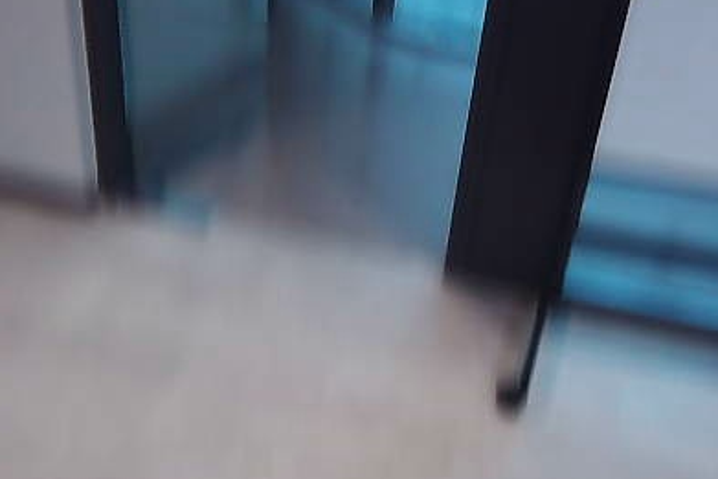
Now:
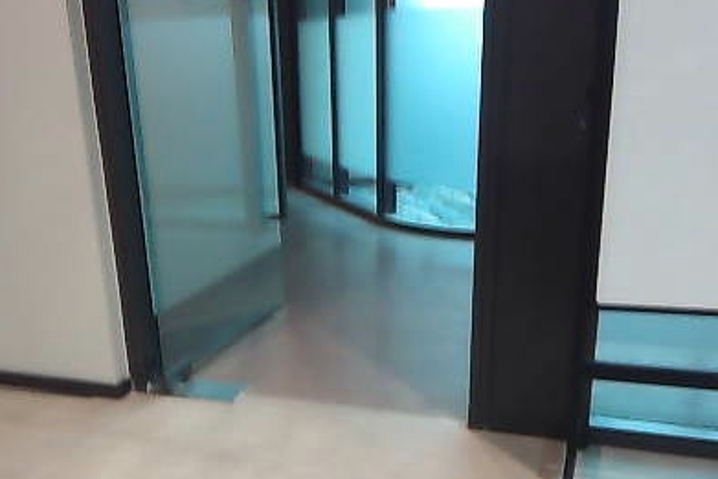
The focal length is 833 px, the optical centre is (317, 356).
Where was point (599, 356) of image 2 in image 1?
[584, 214]
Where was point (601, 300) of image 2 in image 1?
[597, 160]
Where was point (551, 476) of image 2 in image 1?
[519, 337]
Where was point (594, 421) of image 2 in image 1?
[567, 285]
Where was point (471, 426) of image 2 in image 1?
[446, 271]
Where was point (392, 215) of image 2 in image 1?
[386, 27]
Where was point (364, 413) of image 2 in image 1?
[339, 253]
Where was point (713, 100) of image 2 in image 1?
out of view
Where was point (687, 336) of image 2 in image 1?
[677, 211]
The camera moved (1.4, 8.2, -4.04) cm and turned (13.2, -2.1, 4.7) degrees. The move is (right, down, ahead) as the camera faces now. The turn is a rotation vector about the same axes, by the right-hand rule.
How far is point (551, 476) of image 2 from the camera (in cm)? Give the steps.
In image 1: (519, 337)
Lens distortion: small
Without the rotation = (519, 337) rotated by (-13.2, 2.1, -4.7) degrees = (562, 513)
Parallax in y = 513 - 476 = 37 px
Pixels from centre = 513 - 356 = 157 px
Depth = (focal length * move down - pixels from centre * move ahead) / parallax = (833 * 8.2 - 157 * (-4.04)) / 37 = (6830.6 - (-634.28)) / 37 = 7464.88 / 37 = 201.8 cm
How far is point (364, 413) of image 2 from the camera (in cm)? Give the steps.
In image 1: (339, 253)
Lens distortion: small
Without the rotation = (339, 253) rotated by (-13.2, 2.1, -4.7) degrees = (369, 443)
Parallax in y = 443 - 413 = 30 px
Pixels from centre = 443 - 356 = 87 px
Depth = (focal length * move down - pixels from centre * move ahead) / parallax = (833 * 8.2 - 87 * (-4.04)) / 30 = (6830.6 - (-351.48)) / 30 = 7182.08 / 30 = 239.4 cm
